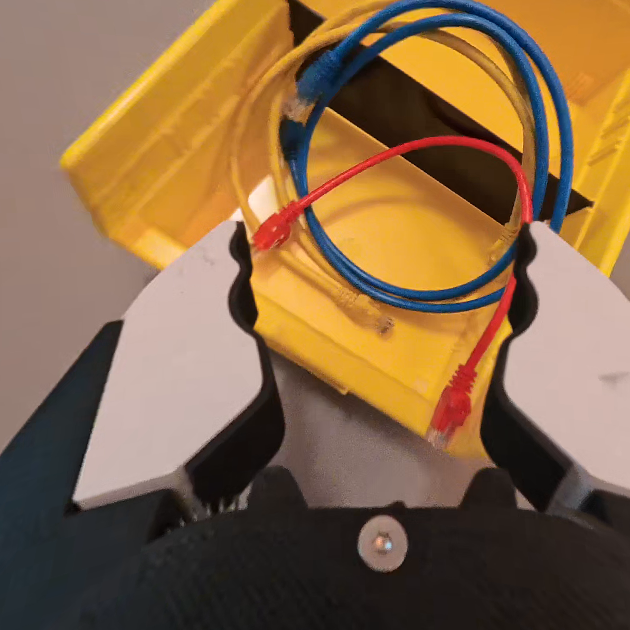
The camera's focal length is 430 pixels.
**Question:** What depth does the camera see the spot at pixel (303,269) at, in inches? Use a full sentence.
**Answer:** Along the camera's viewing axis, the spot at pixel (303,269) is 10.3 in out.

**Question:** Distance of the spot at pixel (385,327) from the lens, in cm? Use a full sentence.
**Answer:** Measured from the camera, the spot at pixel (385,327) is 25.8 cm away.

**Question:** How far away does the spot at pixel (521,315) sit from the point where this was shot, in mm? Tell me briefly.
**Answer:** The depth of the spot at pixel (521,315) is 93 mm.

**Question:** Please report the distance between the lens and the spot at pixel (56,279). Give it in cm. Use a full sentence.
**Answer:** In camera coordinates, the spot at pixel (56,279) has a depth of 26.7 cm.

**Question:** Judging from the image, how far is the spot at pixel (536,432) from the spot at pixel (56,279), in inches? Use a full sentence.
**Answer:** The actual distance between the spot at pixel (536,432) and the spot at pixel (56,279) is close to 10.7 in.

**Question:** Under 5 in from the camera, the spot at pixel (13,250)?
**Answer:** no

